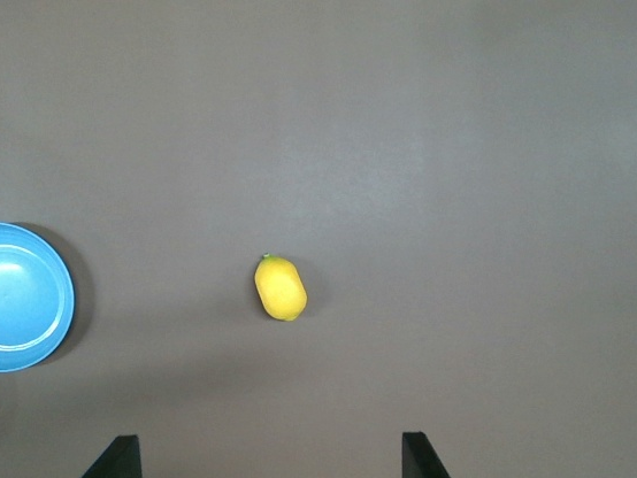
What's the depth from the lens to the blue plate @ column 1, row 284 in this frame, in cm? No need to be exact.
59 cm.
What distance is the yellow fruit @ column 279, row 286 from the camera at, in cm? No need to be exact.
56 cm.
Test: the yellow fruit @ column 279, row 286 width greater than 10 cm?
No.
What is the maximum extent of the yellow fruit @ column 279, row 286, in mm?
94 mm.
